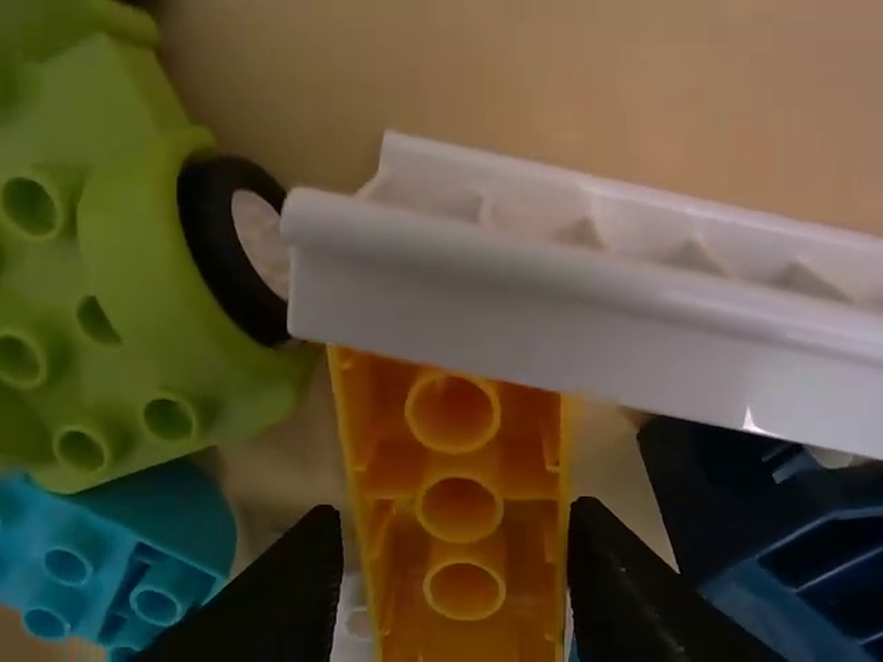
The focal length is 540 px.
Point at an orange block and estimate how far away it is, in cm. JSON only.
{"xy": [458, 509], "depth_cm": 8.5}
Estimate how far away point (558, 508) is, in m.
0.081
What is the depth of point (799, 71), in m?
0.077
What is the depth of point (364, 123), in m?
0.085
